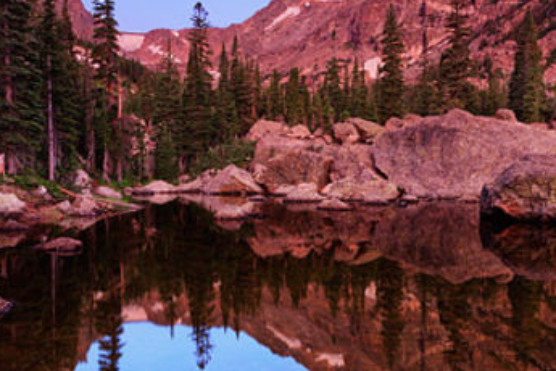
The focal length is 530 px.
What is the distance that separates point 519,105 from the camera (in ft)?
189

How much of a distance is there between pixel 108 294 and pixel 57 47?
31844 millimetres

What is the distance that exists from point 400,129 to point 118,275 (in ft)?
94.1

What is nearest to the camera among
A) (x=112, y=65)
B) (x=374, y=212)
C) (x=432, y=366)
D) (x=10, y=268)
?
(x=432, y=366)

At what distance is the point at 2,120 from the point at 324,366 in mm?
27990

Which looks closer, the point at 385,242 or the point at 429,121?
the point at 385,242

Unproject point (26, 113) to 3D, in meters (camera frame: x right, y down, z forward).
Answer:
(-13.50, -3.92, 32.16)

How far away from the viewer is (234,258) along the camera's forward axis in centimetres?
1537

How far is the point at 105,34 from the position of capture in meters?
43.2

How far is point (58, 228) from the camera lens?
22.7 metres

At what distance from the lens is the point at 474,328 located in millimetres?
7882

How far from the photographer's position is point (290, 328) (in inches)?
343

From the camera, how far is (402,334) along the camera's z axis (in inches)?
309

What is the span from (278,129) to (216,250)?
1859 inches

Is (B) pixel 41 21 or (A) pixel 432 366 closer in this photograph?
(A) pixel 432 366

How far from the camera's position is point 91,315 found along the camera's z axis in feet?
32.0

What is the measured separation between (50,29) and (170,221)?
2028 cm

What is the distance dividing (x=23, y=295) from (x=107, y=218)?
1658cm

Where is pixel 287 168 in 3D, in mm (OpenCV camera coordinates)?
(1101, -1262, 41085)

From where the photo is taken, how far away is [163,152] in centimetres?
5909

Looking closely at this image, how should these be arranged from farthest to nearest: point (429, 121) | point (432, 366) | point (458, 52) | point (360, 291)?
point (458, 52), point (429, 121), point (360, 291), point (432, 366)

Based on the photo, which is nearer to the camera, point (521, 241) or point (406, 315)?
point (406, 315)

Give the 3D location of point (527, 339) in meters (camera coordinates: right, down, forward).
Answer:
(3.68, 2.26, 7.16)
